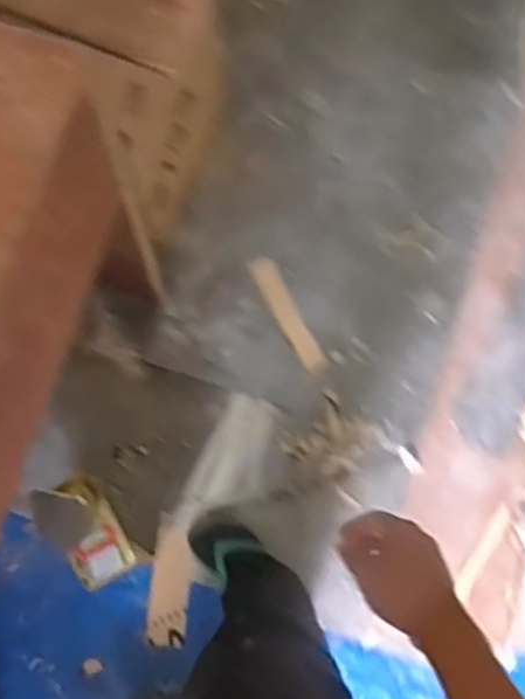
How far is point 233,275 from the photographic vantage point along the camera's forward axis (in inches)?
59.67

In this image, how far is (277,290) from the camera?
1.523m

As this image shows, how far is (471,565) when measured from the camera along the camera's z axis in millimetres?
1396

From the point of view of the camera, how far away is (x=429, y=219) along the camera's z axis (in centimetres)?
159.4

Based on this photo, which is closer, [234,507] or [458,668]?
[458,668]

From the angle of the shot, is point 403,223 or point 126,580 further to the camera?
point 403,223

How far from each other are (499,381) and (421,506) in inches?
11.56

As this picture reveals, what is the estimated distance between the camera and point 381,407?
1465mm

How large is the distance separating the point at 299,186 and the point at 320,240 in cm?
12.9

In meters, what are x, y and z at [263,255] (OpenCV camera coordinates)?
(0.003, -0.196, 1.578)

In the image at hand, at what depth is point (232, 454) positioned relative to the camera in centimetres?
144.4

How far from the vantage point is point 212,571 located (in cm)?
137.2

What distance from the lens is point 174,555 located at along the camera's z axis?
139.1 cm

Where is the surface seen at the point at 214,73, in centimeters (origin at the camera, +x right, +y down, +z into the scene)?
(-9.0, -52.2, 143.8)

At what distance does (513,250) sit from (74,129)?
40.55 inches

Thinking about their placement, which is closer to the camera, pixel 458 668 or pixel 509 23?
pixel 458 668

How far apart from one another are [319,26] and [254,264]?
0.620 m

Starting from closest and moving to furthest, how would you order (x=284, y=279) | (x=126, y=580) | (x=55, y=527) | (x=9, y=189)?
(x=9, y=189) < (x=55, y=527) < (x=126, y=580) < (x=284, y=279)

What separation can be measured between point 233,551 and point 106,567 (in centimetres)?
27.9

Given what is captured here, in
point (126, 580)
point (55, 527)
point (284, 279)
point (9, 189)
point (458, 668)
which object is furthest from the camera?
point (284, 279)

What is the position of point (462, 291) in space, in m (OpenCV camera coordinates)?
(0.408, -0.118, 1.531)

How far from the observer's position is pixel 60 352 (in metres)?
0.944

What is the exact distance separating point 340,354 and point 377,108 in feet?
1.877
